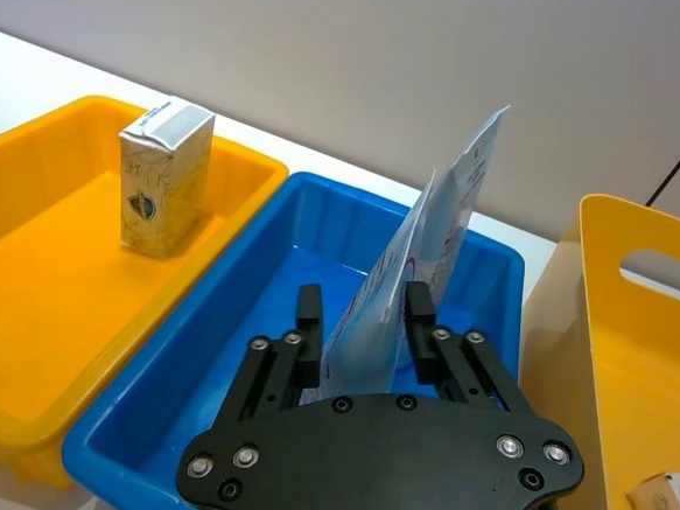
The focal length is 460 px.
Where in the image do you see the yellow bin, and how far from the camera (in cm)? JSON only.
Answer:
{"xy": [44, 260], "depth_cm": 31.2}

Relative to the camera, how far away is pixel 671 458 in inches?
11.95

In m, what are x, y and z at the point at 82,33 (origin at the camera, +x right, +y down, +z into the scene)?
(-0.285, -0.245, 0.502)

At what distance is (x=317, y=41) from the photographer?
413mm

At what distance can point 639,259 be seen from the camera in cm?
44.7

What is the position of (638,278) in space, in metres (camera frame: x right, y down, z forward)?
(0.299, 0.023, 0.450)

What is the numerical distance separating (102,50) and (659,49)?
542mm

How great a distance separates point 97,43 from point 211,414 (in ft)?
1.48

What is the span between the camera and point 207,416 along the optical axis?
260mm

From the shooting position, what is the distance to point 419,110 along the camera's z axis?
1.396 ft

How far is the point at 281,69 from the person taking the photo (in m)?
0.44

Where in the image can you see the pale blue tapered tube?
(423,249)

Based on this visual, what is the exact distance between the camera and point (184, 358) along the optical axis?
237 millimetres

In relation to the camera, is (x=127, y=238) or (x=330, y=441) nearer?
(x=330, y=441)

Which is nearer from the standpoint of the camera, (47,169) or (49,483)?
(49,483)

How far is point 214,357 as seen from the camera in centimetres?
28.2

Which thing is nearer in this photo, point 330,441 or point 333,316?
point 330,441

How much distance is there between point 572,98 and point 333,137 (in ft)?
0.74

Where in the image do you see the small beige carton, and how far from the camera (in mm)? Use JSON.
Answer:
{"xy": [165, 179], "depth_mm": 277}

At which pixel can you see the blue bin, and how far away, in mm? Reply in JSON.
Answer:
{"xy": [224, 318], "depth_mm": 275}

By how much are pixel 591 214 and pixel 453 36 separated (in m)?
0.18
